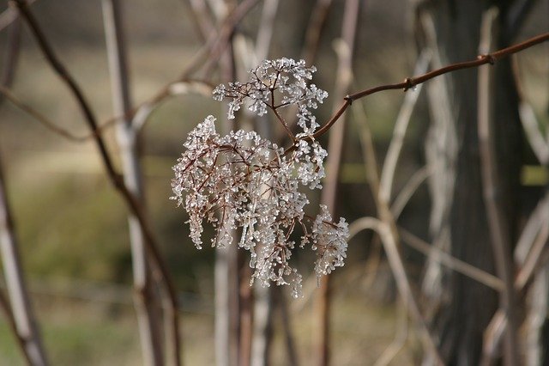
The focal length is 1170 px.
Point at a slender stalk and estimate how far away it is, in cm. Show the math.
Pixel: (401, 131)
Opposite edges: (384, 199), (425, 50)
Span in the image = sqrt((425 - 384)^2 + (199 - 50)^2) = 155 px
Physical span: about 11.6 cm
Depth = focal length * physical span / span in the image = 1170 * 11.6 / 155 = 87.6 cm
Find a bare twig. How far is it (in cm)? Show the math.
Pixel: (491, 196)
Opposite edges: (483, 15), (511, 363)
Span in the image = sqrt((511 - 483)^2 + (363 - 15)^2) = 349 px
Physical span: about 22.6 cm
Depth = focal length * physical span / span in the image = 1170 * 22.6 / 349 = 75.8 cm
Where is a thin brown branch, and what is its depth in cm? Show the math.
Pixel: (391, 236)
Opposite edges: (355, 110), (437, 362)
Span in the image = sqrt((437 - 355)^2 + (362 - 110)^2) = 265 px
Physical span: about 18.6 cm
Depth = focal length * physical span / span in the image = 1170 * 18.6 / 265 = 82.1 cm
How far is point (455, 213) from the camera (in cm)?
92.9
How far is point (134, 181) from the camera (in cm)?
82.0
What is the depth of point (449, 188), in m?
0.927
